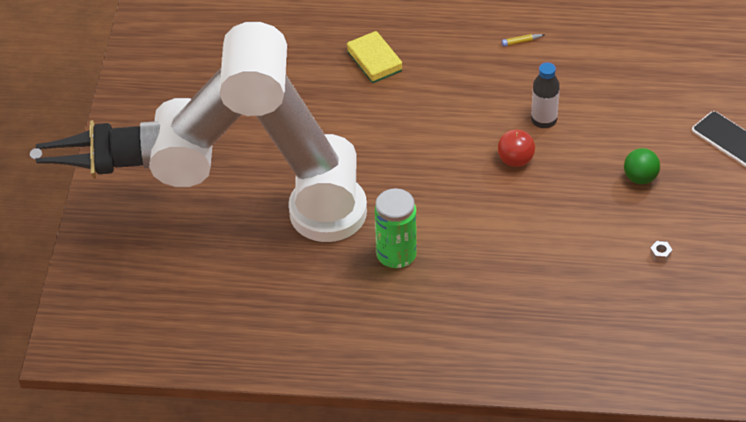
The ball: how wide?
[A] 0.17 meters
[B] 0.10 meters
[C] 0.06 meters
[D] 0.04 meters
[C]
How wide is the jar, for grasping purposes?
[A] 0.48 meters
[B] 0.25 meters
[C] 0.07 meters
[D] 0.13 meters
[C]
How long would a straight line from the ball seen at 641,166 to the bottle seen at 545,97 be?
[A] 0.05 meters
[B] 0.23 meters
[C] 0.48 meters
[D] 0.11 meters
[B]
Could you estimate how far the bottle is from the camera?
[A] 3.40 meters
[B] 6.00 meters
[A]
